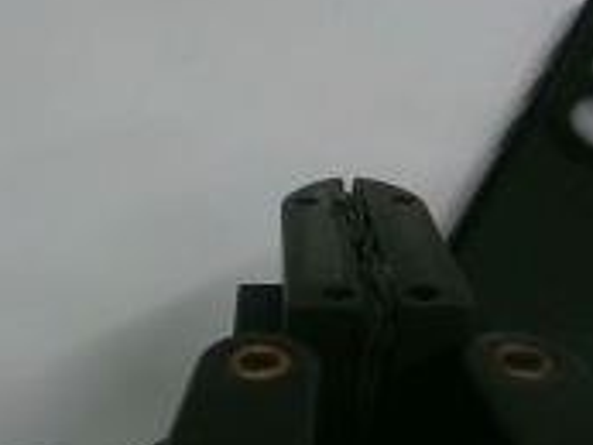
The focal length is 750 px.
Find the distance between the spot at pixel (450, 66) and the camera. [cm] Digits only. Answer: 18.5
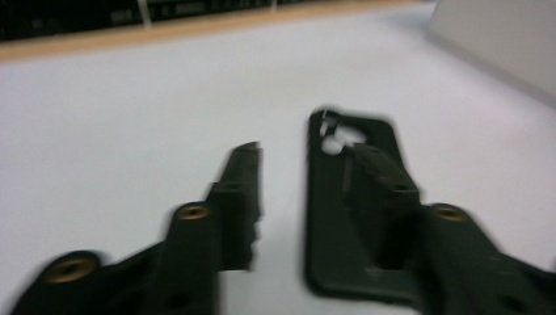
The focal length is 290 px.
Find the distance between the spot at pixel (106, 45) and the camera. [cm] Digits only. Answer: 35.7
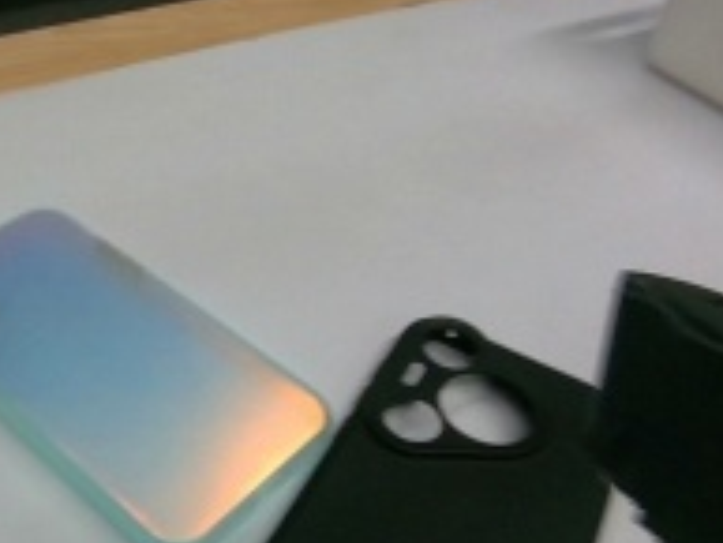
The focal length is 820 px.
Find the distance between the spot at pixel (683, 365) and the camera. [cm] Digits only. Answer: 9.1
